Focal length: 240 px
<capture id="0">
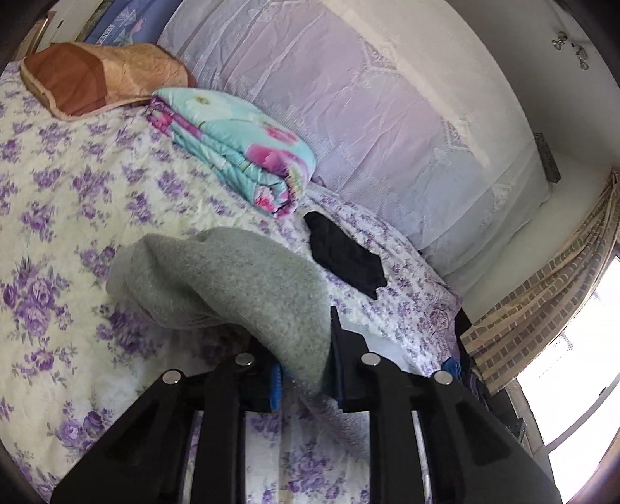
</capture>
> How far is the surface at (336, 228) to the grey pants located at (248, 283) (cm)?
approximately 63.2 centimeters
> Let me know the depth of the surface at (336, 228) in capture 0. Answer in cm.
approximately 70.9 centimeters
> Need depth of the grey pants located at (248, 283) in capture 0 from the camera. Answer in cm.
approximately 9.4 centimeters
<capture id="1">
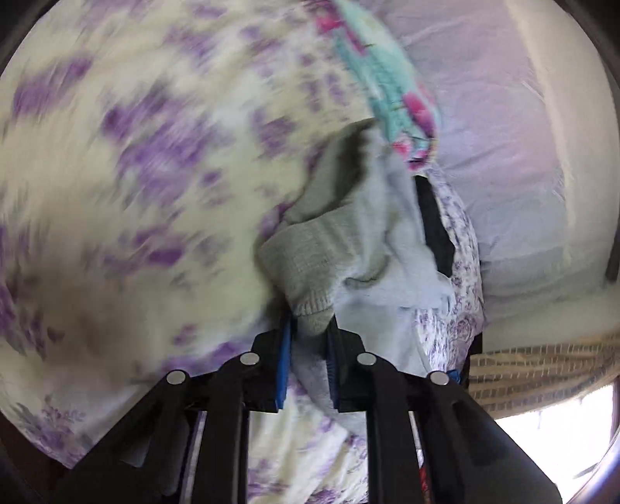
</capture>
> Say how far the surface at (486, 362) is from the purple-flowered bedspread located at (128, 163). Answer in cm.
approximately 125.0 centimeters
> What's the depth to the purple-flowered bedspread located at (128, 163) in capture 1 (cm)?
approximately 7.4 centimeters
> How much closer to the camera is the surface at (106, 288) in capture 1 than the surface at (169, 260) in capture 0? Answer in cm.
3.8 centimeters
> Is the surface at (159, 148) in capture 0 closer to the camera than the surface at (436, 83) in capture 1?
yes
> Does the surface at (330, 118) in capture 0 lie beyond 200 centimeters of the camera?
no
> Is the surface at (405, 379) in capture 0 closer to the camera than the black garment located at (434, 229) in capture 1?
yes
